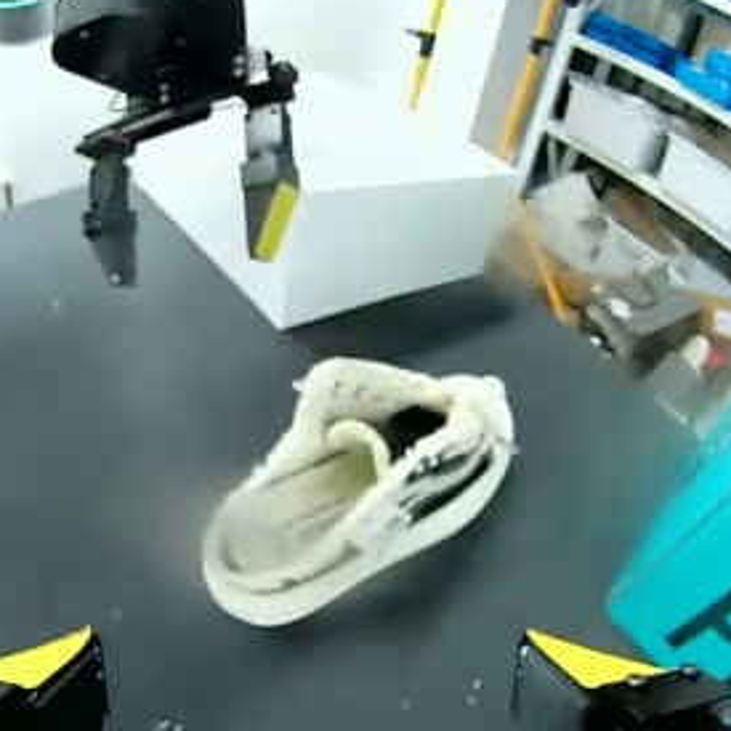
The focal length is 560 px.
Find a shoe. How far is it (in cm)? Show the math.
Pixel: (381, 466)
Opposite edges: (301, 387), (397, 561)
Size in pixels = sqrt((397 - 301)**2 + (561 - 387)**2) = 199 px
Actual size ~ 12.4 cm
Depth = focal length * actual size / size in pixels = 560 * 12.4 / 199 = 34.9 cm
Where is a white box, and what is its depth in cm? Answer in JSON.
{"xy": [700, 182], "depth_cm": 151.3}
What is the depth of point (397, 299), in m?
0.577
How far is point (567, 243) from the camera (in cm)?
221.9
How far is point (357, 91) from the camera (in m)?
0.679
